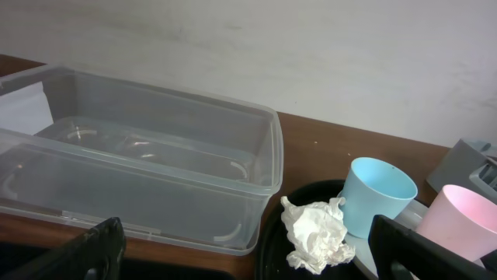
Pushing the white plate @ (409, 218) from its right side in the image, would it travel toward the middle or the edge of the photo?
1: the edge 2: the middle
2: the middle
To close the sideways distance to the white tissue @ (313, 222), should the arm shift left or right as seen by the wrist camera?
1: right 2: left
1: right
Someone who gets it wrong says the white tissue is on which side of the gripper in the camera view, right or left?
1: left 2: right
1: left
